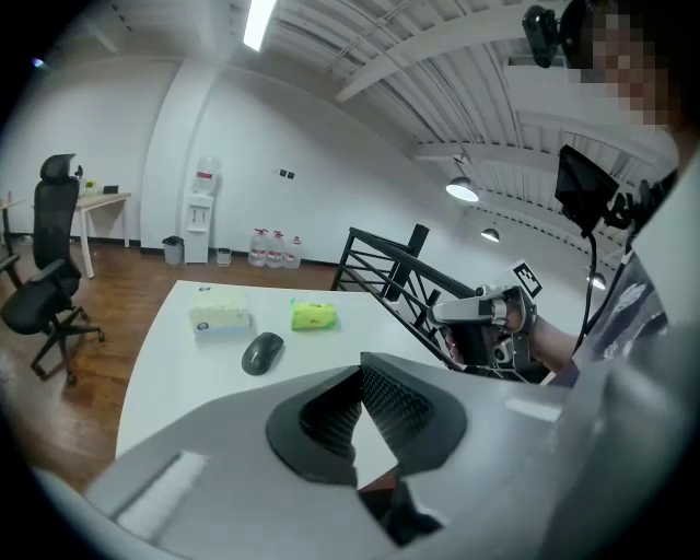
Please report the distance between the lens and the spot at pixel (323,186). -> About 96.8 in.
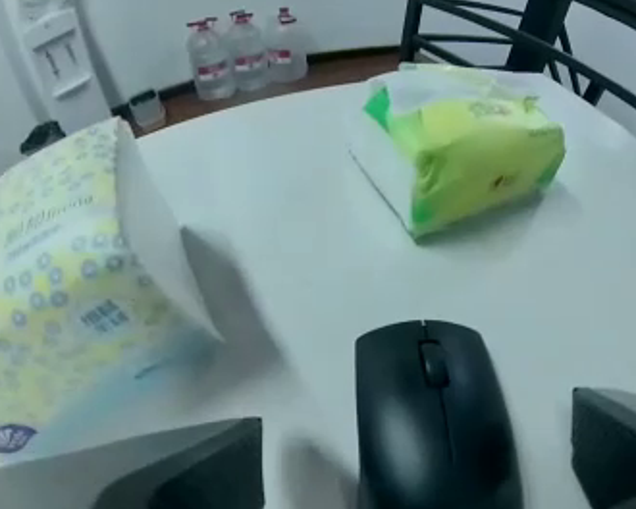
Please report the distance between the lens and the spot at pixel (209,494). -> About 2.2 in.
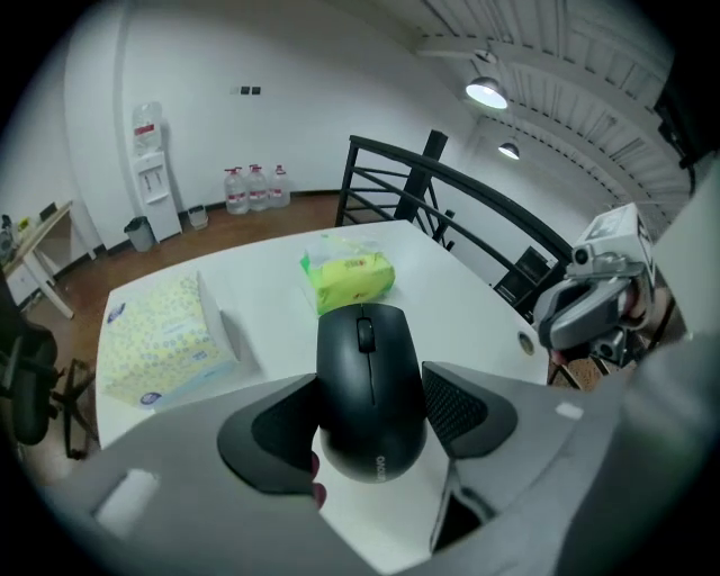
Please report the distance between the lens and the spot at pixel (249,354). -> About 7.0 in.
